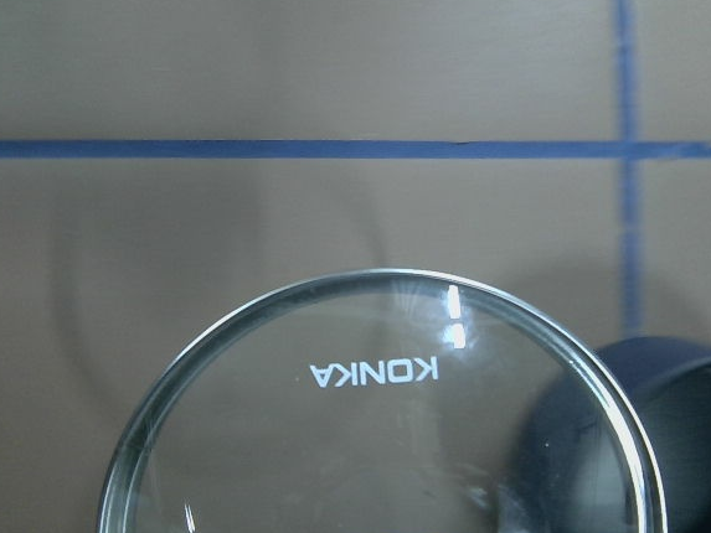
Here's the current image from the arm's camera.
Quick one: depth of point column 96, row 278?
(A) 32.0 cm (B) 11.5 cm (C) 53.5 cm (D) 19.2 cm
(A) 32.0 cm
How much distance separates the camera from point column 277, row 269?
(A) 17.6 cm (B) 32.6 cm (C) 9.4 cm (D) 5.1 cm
(B) 32.6 cm
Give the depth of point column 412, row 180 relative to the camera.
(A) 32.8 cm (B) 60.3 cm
(A) 32.8 cm
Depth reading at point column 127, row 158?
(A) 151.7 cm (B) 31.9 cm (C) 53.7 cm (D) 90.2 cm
(B) 31.9 cm
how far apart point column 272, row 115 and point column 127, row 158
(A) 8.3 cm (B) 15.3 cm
(A) 8.3 cm
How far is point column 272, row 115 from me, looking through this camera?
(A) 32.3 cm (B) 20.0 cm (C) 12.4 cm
(A) 32.3 cm
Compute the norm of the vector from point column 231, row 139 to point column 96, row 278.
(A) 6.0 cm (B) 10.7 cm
(B) 10.7 cm
